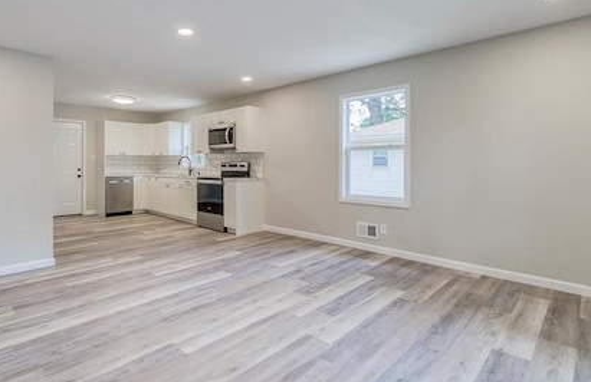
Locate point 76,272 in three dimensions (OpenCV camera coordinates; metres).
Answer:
(-2.44, 0.89, 3.56)

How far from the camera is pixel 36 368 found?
196 centimetres

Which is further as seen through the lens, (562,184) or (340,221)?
(340,221)

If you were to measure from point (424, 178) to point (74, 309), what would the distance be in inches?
153

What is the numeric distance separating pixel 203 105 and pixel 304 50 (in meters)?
4.01

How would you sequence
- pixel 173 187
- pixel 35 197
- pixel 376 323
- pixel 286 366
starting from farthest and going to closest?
pixel 173 187 > pixel 35 197 > pixel 376 323 > pixel 286 366

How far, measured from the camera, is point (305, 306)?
120 inches

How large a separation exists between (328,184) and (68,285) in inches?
139

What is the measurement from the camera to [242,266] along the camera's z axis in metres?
4.02

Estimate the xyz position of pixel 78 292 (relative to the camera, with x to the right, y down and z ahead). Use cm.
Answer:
(-206, 94, 305)

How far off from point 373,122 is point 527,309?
8.51 feet

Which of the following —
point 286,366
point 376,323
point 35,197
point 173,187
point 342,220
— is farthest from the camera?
point 173,187

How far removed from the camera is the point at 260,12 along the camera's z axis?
2.75m

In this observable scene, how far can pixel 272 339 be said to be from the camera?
248cm

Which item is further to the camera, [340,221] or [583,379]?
[340,221]

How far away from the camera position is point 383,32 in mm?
3397

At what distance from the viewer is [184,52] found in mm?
3678

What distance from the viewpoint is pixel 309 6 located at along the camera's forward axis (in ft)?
8.88

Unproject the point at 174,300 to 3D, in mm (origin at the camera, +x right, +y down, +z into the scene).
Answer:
(-1088, 946, 2982)

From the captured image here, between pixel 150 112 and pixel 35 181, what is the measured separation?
523cm

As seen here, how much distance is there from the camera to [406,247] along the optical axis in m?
4.57

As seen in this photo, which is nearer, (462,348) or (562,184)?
(462,348)

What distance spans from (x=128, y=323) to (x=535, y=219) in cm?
380
